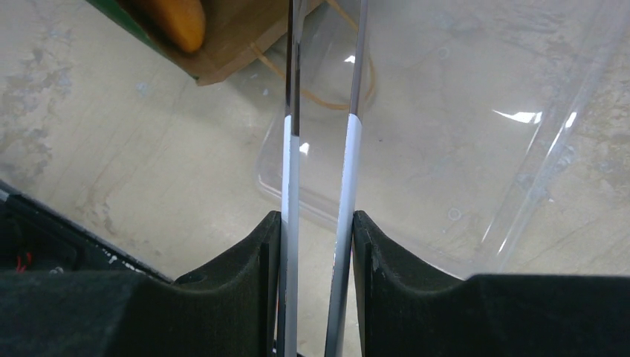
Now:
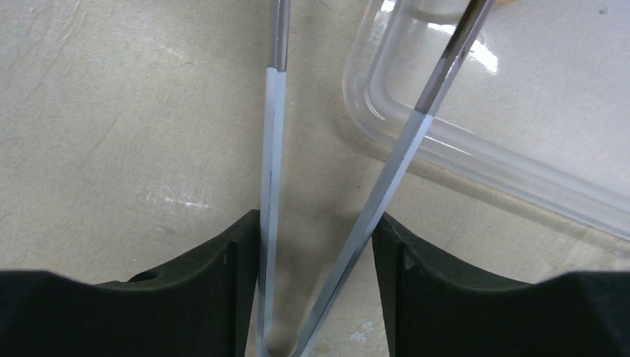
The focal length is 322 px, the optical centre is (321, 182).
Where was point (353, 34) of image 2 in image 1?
[266, 149]
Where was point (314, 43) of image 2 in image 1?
[251, 152]
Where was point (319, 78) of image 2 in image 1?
[252, 166]
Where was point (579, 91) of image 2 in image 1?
[373, 177]
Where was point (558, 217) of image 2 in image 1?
hidden
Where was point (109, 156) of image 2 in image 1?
[172, 193]
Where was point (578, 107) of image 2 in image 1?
[374, 185]
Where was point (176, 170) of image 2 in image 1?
[194, 201]
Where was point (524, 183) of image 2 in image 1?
hidden
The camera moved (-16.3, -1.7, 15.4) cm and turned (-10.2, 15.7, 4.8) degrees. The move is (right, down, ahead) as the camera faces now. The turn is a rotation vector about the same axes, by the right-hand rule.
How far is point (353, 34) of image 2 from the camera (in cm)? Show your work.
Match in image 1: (266, 149)
Lens distortion: small
Without the rotation = (266, 149) rotated by (10.2, -15.7, -4.8) degrees = (158, 92)
Shift in x = 158 - 353 = -195 px
Pixels from centre = 158 - 321 = -163 px
Depth = (focal length * move right - pixels from centre * move ahead) / shift = (322 * (-16.3) - (-163) * 15.4) / (-195) = (-5248.6 - (-2510.2)) / (-195) = -2738.4 / (-195) = 14.0 cm
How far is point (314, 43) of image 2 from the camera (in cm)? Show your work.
Match in image 1: (251, 152)
Lens distortion: small
Without the rotation = (251, 152) rotated by (10.2, -15.7, -4.8) degrees = (140, 97)
Shift in x = 140 - 314 = -174 px
Pixels from centre = 140 - 321 = -181 px
Depth = (focal length * move right - pixels from centre * move ahead) / shift = (322 * (-16.3) - (-181) * 15.4) / (-174) = (-5248.6 - (-2787.4)) / (-174) = -2461.2 / (-174) = 14.1 cm
